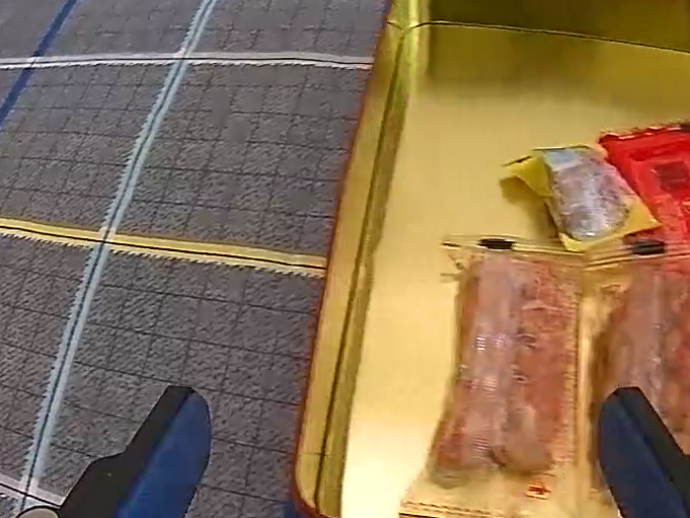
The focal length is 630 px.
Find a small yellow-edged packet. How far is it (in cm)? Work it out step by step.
Pixel: (596, 208)
Edges: (542, 150), (614, 240)
Size in pixels = √((614 − 542)² + (240 − 150)²) = 115 px
Real size ≈ 4.2 cm
Distance from the camera = focal length × real size / size in pixels = 630 × 4.2 / 115 = 23.0 cm
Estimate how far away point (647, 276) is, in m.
0.198
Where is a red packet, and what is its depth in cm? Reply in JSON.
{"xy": [686, 171], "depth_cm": 23.1}
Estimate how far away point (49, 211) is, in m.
0.252
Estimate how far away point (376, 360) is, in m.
0.212
